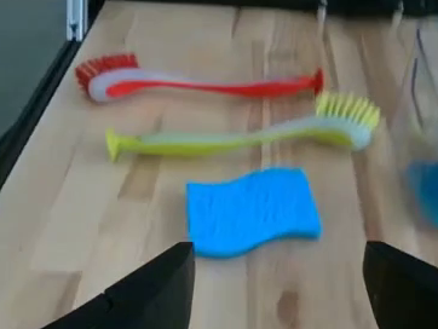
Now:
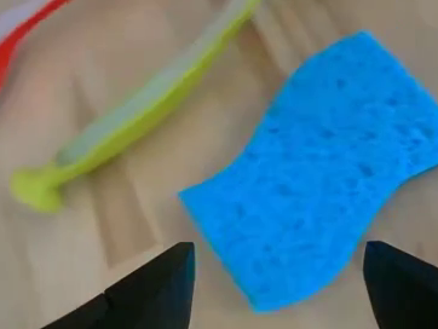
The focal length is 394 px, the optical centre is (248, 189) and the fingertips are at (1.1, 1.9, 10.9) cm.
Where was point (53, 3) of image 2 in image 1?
[177, 84]
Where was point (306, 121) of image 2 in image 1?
[261, 187]
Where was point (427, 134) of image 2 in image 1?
[306, 218]
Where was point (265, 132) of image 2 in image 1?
[241, 181]
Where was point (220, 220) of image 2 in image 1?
[199, 203]
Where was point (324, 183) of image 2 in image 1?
[254, 212]
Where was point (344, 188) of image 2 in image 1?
[262, 219]
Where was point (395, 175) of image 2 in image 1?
[285, 226]
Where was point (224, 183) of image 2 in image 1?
[210, 190]
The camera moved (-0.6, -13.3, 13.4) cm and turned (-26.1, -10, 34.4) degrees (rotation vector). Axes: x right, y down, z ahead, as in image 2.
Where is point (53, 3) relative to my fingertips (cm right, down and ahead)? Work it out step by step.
In image 1: (177, 84)
Lens distortion: small
Without the rotation = (177, 84) rotated by (26.1, 10, -34.4) degrees = (120, -75)
Disparity in y = -75 - 3 = -78 px
Pixels from centre = -75 - 189 = -264 px
Depth = (focal length * move down - pixels from centre * move ahead) / disparity = (394 * (-13.3) - (-264) * 13.4) / (-78) = (-5240.2 - (-3537.6)) / (-78) = -1702.6 / (-78) = 21.8 cm
Right of the camera ≈ -10.9 cm
Down from the camera ≈ -10.5 cm
Offset = (right, down, depth) - fingertips = (-10.9, -10.5, 21.8) - (1.1, 1.9, 10.9) = (-12.0, -12.4, 10.9) cm
Between the fingers? no
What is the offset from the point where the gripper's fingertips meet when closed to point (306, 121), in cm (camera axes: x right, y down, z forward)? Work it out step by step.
In image 1: (261, 187)
Lens distortion: small
Without the rotation = (261, 187) rotated by (26.1, 10, -34.4) degrees = (271, -28)
Disparity in y = -28 - 121 = -149 px
Pixels from centre = -28 - 189 = -217 px
Depth = (focal length * move down - pixels from centre * move ahead) / disparity = (394 * (-13.3) - (-217) * 13.4) / (-149) = (-5240.2 - (-2907.8)) / (-149) = -2332.4 / (-149) = 15.7 cm
Right of the camera = (x - centre x) * depth / focal length = (306 - 248) * 15.7 / 394 = 2.3 cm
Down from the camera = (y - centre y) * depth / focal length = (121 - 189) * 15.7 / 394 = -2.7 cm
Offset = (right, down, depth) - fingertips = (2.3, -2.7, 15.7) - (1.1, 1.9, 10.9) = (1.2, -4.6, 4.8) cm
Between the fingers? no
